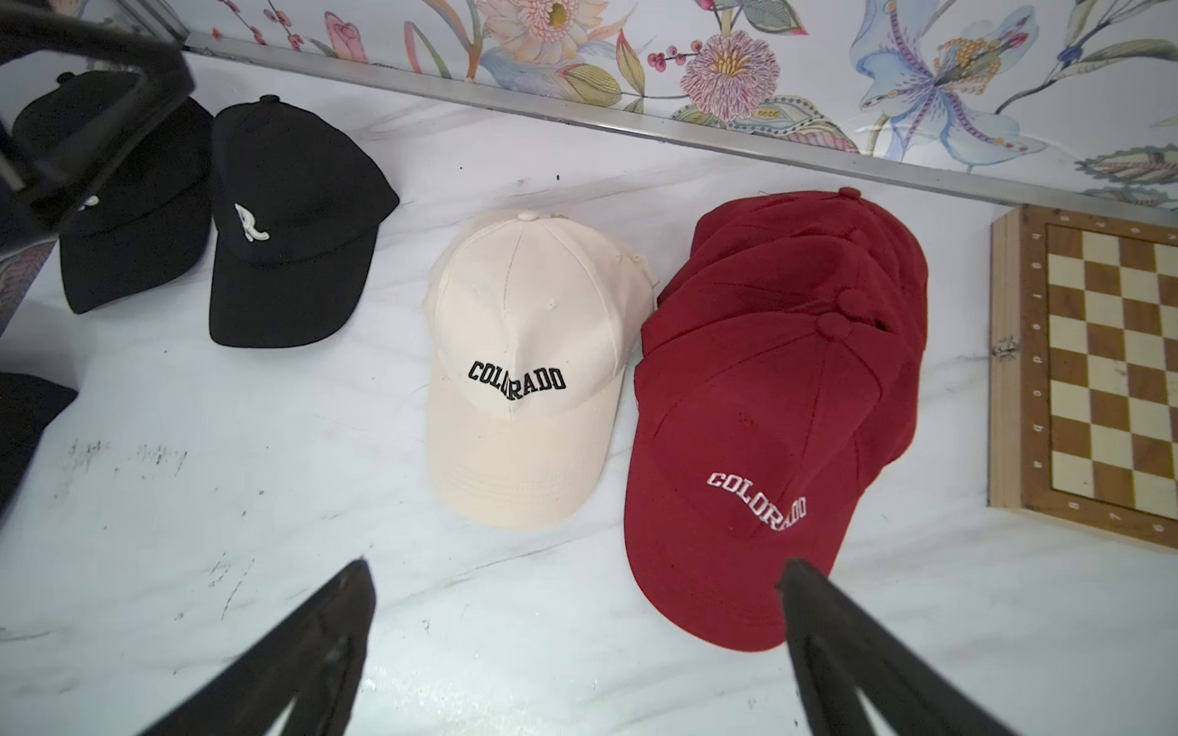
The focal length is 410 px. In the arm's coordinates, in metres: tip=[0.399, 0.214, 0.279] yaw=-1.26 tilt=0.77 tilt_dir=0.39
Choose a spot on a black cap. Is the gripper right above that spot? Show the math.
Black cap: pixel (304, 197)
Where the gripper would land: (601, 519)
Gap right in the image ~ -0.259 m
Gap up in the image ~ 0.251 m
Image right, in the arm's axes = (cos(yaw), sin(yaw)) = (cos(-1.26), sin(-1.26)) = (0.306, -0.952)
Image up, in the arm's axes = (-sin(yaw), cos(yaw)) = (0.952, 0.306)
Move = gap right * image right + gap up * image up = -0.259 * (0.306, -0.952) + 0.251 * (0.952, 0.306) = (0.160, 0.323) m
Goal = tip + move = (0.399, 0.214) + (0.160, 0.323) = (0.559, 0.537) m
Distance to move = sqrt(0.160**2 + 0.323**2) = 0.360 m
Lined up (within 0.02 m)? 0.360 >= 0.02, so no
